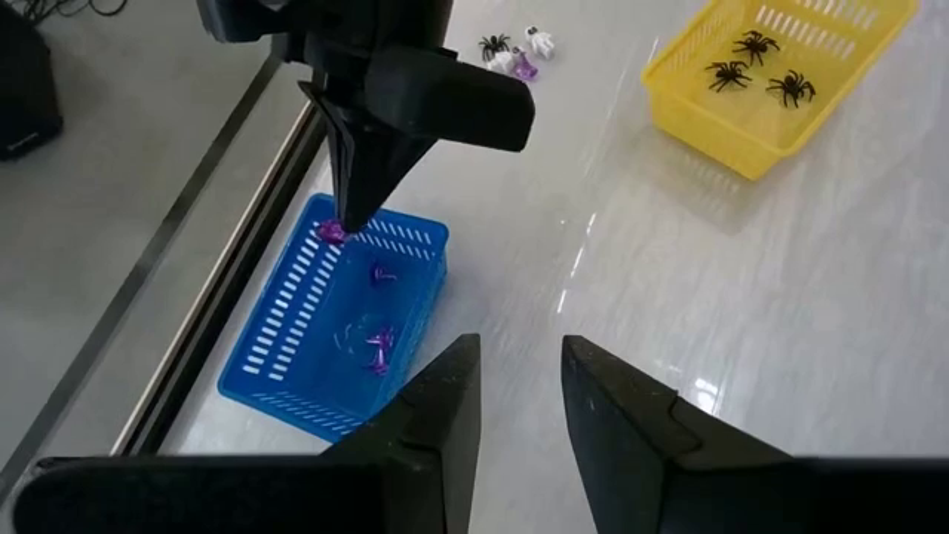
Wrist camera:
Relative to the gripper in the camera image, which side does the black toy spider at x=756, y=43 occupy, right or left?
right
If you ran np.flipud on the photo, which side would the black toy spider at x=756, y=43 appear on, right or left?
right
